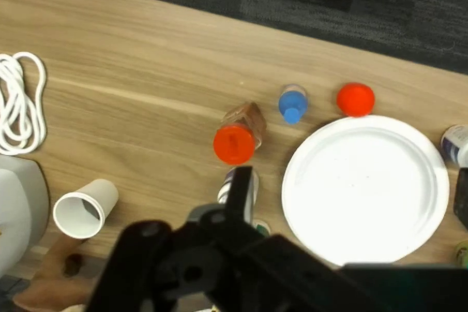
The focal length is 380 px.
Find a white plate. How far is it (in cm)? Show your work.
Position in the image: (366, 178)
Endpoints: (282, 194), (449, 185)
Size in pixels = sqrt((449 - 282)^2 + (194 - 185)^2) = 167 px
Actual size: about 21.9 cm
Distance from the camera = focal length * actual size / size in pixels = 380 * 21.9 / 167 = 49.8 cm
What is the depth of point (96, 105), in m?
0.502
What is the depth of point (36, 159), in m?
0.529
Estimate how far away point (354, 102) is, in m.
0.450
